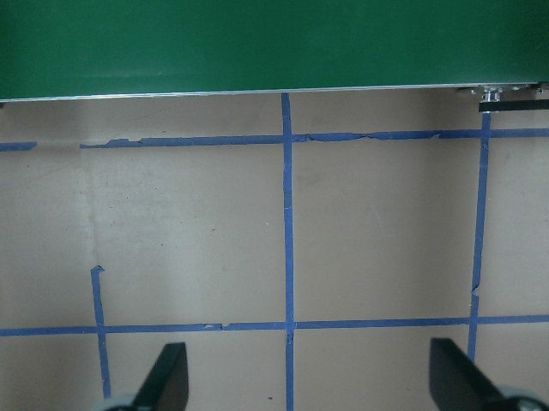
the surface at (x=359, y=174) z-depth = 0.486 metres
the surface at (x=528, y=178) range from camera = 0.488 metres
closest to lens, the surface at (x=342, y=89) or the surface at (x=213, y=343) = the surface at (x=342, y=89)
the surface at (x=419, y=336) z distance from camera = 0.521 metres
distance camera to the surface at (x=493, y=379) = 0.531 metres
